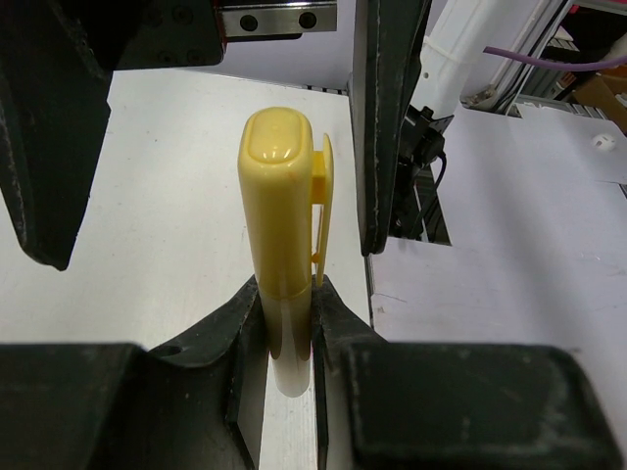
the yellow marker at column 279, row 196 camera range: 73 mm
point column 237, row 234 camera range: 483 mm
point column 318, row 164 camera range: 79 mm
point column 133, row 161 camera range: 527 mm
